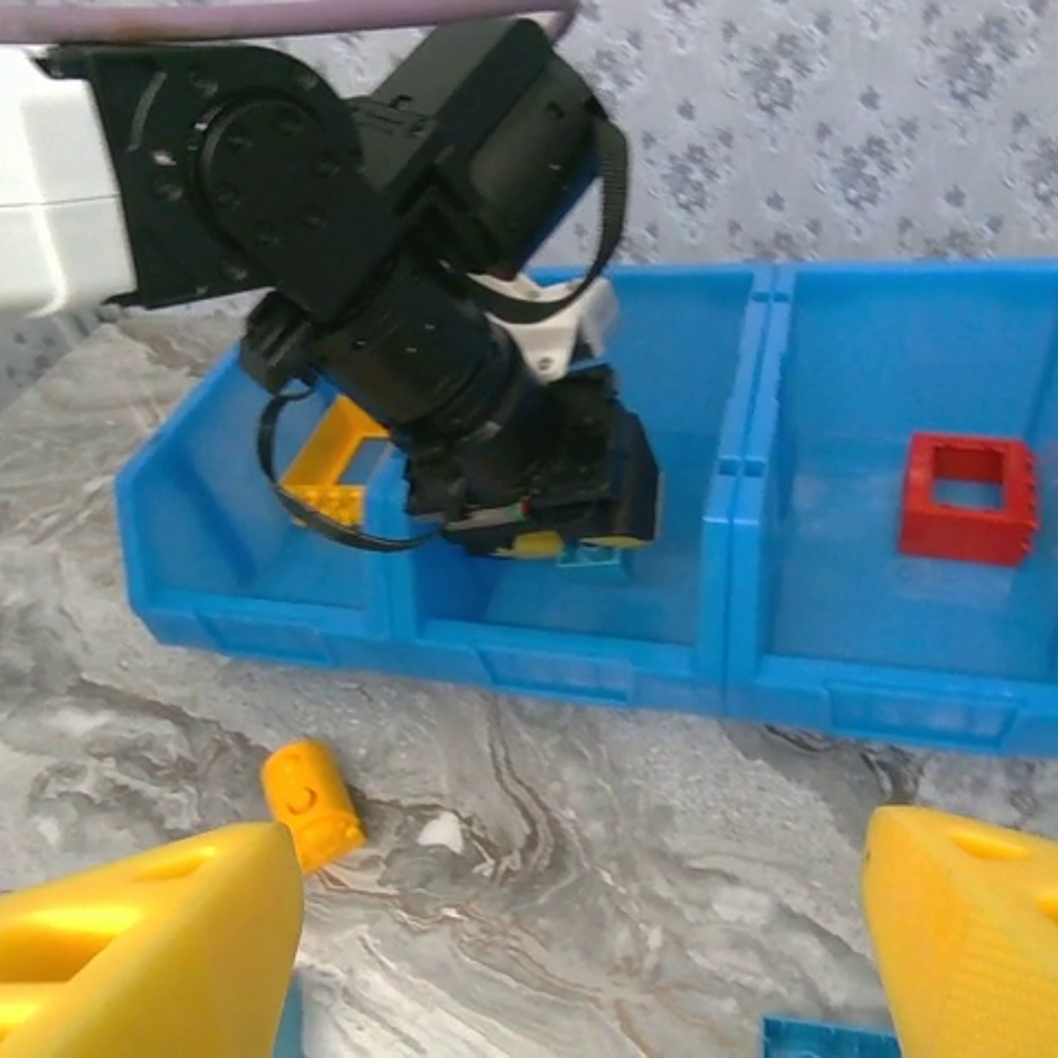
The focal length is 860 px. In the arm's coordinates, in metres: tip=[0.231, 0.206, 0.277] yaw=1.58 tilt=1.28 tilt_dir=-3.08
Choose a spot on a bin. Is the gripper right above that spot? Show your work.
Bin: at (567, 660)
Where the gripper would land: below the image
Error right in the image: about -0.040 m
Error up in the image: about 0.195 m
Image right, in the arm's axes = (cos(yaw), sin(yaw)) = (cos(1.58), sin(1.58)) = (-0.009, 1.000)
Image up, in the arm's axes = (-sin(yaw), cos(yaw)) = (-1.000, -0.009)
Move = error right * image right + error up * image up = -0.040 * (-0.009, 1.000) + 0.195 * (-1.000, -0.009) = (-0.195, -0.042) m
Target = tip + move = (0.231, 0.206) + (-0.195, -0.042) = (0.036, 0.164) m
Distance to move = sqrt((-0.195)^2 + (-0.042)^2) = 0.199 m
Lined up (within 0.02 m)? 0.199 >= 0.02, so no
